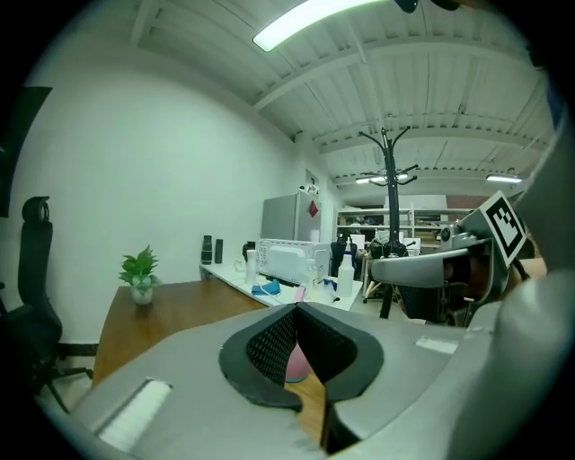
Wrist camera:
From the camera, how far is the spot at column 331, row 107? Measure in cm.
140.4 centimeters
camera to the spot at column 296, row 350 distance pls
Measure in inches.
11.1 inches
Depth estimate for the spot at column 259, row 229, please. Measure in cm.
153.8 centimeters
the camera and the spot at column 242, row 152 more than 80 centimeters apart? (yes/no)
yes
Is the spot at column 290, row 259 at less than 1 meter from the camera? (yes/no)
yes
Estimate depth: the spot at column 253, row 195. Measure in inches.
57.2 inches
